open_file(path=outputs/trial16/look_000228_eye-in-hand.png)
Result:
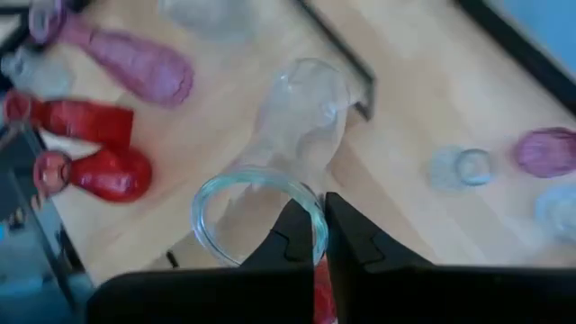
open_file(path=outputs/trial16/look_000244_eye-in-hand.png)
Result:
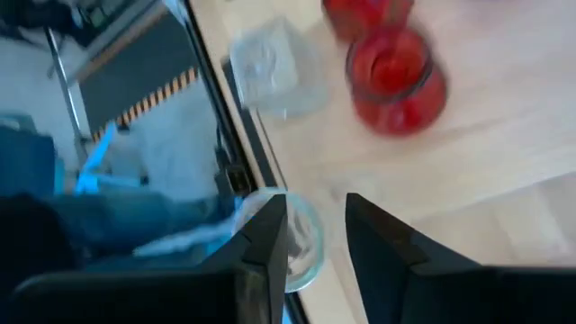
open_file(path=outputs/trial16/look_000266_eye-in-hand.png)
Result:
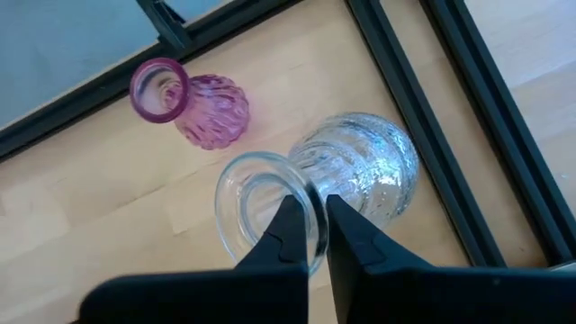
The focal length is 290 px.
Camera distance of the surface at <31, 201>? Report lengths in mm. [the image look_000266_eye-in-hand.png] The surface at <31, 201> has a depth from the camera of 320 mm.
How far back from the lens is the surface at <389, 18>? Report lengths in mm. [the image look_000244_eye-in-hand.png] The surface at <389, 18> sits 207 mm from the camera.
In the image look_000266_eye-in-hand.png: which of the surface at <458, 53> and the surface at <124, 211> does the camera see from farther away Of the two, the surface at <458, 53> and the surface at <124, 211>, the farther is the surface at <124, 211>.
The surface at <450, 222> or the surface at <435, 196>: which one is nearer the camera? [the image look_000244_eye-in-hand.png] From the camera's viewpoint, the closer of the surface at <450, 222> and the surface at <435, 196> is the surface at <435, 196>.
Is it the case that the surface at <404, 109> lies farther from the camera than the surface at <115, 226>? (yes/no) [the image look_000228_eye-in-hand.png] yes
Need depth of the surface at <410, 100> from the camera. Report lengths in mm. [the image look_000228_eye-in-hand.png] Relative to the camera, the surface at <410, 100> sits at a depth of 425 mm.
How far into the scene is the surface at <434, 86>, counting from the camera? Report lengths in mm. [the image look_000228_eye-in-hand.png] The range from the camera to the surface at <434, 86> is 418 mm.
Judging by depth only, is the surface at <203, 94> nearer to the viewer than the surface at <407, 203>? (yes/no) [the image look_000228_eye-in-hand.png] yes
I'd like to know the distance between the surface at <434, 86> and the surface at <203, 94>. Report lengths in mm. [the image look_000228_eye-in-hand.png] The distance separating the surface at <434, 86> and the surface at <203, 94> is roughly 322 mm.
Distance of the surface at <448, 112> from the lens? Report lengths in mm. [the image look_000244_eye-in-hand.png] In camera coordinates, the surface at <448, 112> has a depth of 228 mm.
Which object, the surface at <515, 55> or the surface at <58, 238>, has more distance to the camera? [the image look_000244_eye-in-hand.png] As for the surface at <515, 55> and the surface at <58, 238>, the farther away is the surface at <58, 238>.
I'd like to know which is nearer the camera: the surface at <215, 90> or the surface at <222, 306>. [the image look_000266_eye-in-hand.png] In the depth comparison of the surface at <215, 90> and the surface at <222, 306>, the closer one is the surface at <222, 306>.
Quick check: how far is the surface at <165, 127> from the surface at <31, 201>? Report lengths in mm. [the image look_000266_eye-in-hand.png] The Euclidean distance from the surface at <165, 127> to the surface at <31, 201> measures 181 mm.
